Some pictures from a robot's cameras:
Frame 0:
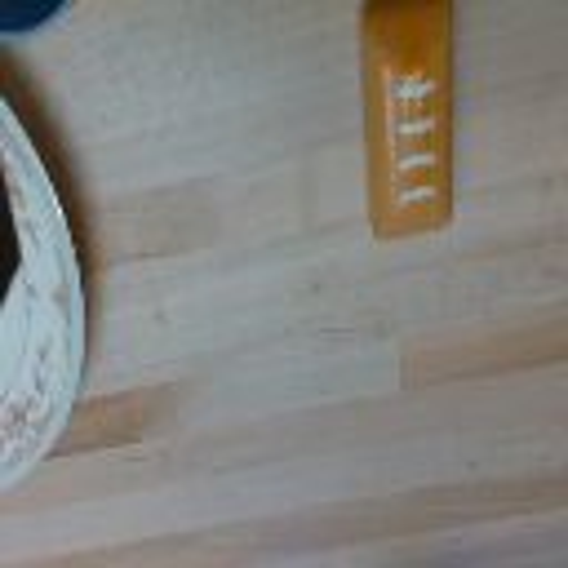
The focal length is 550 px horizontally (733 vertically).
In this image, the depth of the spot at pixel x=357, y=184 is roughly 34.6 centimetres.
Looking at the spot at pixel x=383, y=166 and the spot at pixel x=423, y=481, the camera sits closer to the spot at pixel x=383, y=166.
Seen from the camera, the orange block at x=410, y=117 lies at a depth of 31.9 centimetres.
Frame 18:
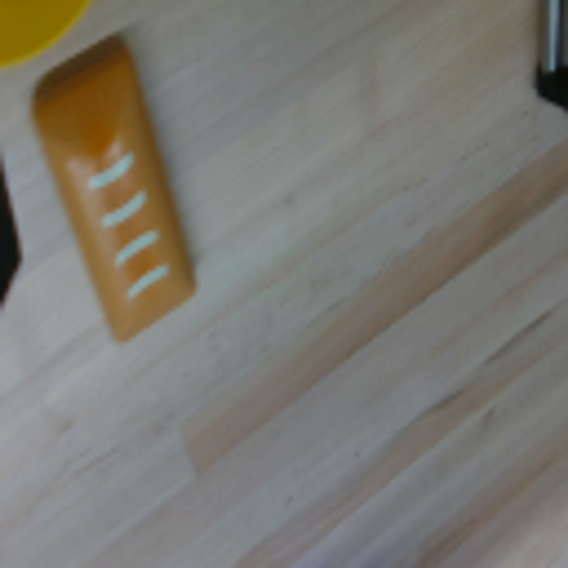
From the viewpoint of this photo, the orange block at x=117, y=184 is 27.0 centimetres away.
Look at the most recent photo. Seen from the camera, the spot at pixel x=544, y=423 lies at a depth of 48.6 centimetres.
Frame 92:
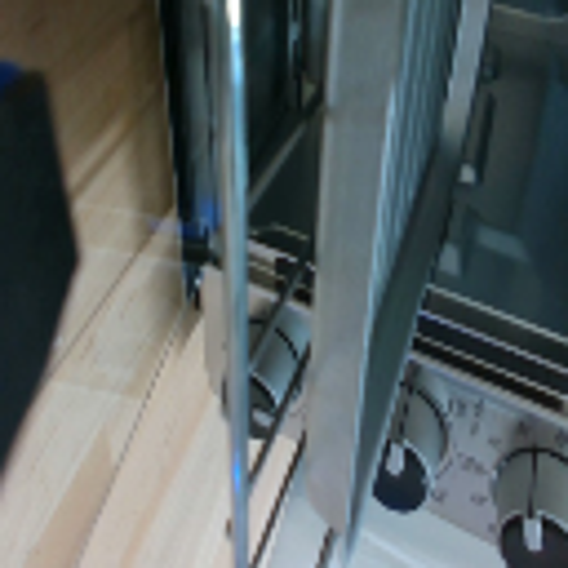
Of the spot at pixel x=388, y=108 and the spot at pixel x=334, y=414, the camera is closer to the spot at pixel x=388, y=108.
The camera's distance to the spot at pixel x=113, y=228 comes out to 20.8 centimetres.
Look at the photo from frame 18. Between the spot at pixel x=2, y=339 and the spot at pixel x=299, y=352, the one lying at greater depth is the spot at pixel x=299, y=352.
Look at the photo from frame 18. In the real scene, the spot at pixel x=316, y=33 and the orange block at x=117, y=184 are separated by 11.9 centimetres, point to point.
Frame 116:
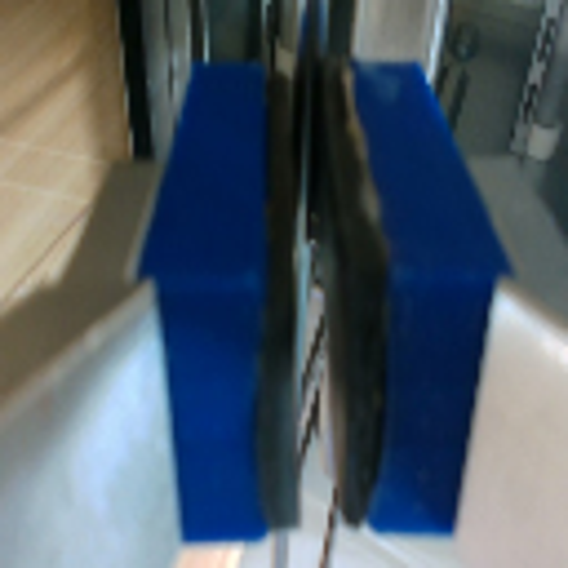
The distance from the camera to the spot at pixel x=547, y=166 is 29.6 centimetres.
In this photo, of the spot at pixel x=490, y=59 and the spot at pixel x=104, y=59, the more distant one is the spot at pixel x=490, y=59.
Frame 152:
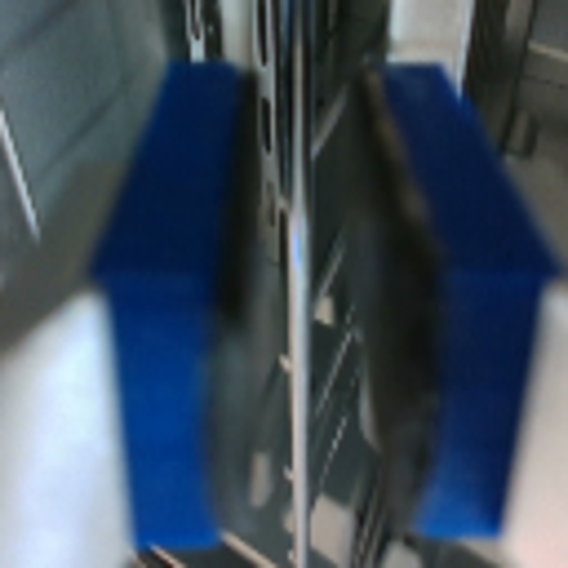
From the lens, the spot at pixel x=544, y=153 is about 23.6 centimetres away.
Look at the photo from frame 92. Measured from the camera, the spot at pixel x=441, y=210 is 25.0 centimetres away.
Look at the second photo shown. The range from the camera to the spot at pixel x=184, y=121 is 28.8 centimetres.
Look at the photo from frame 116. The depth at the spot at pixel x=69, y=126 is 20.8 centimetres.
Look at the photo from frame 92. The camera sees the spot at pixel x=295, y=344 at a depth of 25.2 centimetres.
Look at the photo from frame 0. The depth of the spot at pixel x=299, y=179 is 34.3 centimetres.
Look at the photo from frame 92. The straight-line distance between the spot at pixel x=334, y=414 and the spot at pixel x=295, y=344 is 13.4 centimetres.
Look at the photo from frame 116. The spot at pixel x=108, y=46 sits 21.9 centimetres from the camera.
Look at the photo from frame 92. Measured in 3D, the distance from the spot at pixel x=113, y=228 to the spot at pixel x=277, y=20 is 12.7 centimetres.
